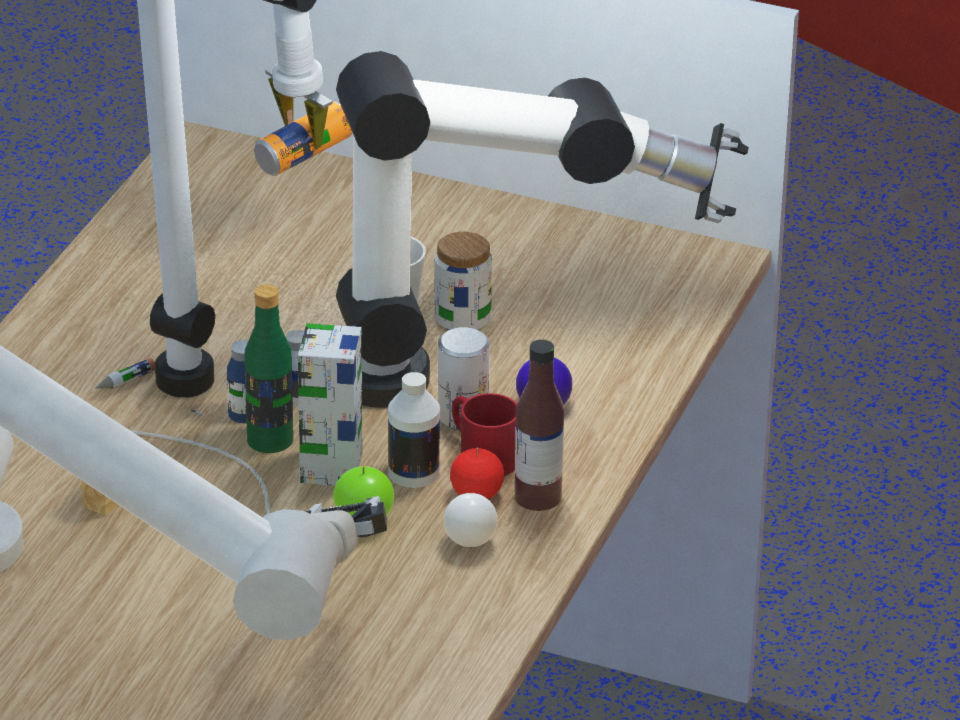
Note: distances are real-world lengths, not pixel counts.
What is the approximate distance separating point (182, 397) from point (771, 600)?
4.370 feet

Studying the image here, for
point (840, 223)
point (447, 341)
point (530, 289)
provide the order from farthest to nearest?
point (840, 223) > point (530, 289) > point (447, 341)

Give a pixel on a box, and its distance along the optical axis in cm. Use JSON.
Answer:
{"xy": [329, 402], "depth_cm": 472.0}

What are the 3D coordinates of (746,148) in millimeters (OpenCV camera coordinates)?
(349, -277, 4952)

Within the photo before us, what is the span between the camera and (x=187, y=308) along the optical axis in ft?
16.017

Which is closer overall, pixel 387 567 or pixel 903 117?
pixel 387 567

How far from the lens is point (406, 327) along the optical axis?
4.879m

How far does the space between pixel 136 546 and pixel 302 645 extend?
0.285 metres

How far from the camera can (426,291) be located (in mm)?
5157

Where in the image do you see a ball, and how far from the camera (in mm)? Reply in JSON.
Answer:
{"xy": [470, 520], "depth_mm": 4651}

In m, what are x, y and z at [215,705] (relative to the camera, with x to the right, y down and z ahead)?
(-0.310, 0.405, 4.441)

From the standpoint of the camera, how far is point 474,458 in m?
4.741

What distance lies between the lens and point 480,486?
4.734 m

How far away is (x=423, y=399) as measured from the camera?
473.9 centimetres

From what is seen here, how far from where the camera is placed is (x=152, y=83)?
4.668 m

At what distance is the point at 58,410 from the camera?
4.368m

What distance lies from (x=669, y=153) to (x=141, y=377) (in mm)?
755

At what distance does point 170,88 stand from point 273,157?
1.161ft

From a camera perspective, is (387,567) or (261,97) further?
(261,97)
